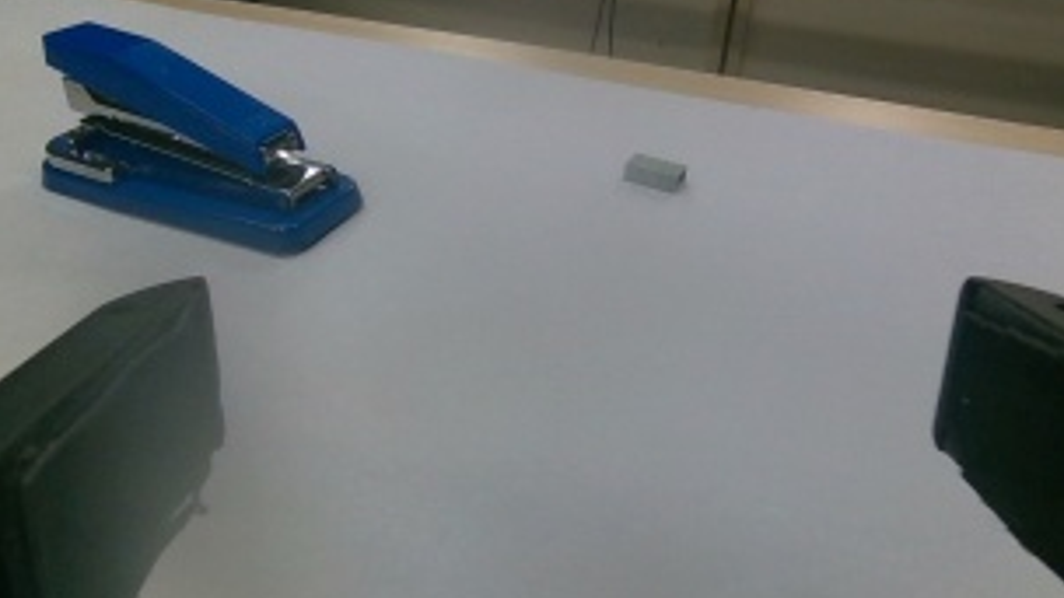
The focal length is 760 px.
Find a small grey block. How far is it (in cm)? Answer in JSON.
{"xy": [652, 173], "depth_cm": 32.1}
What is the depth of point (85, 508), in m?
0.06
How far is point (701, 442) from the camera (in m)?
0.20
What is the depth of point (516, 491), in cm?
18.8
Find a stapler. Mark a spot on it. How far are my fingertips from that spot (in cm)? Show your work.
Where the fingertips would meet: at (566, 312), depth ≈ 11.2 cm
Stapler: at (180, 155), depth ≈ 29.1 cm
Forward = object depth - fingertip depth = 29.1 - 11.2 = 17.9 cm
Right of the fingertips ≈ -13.4 cm
Down from the fingertips ≈ -4.7 cm
Straight-line distance = √(forward² + right² + down²) = √(17.9² + (-13.4)² + (-4.7)²) = 22.8 cm
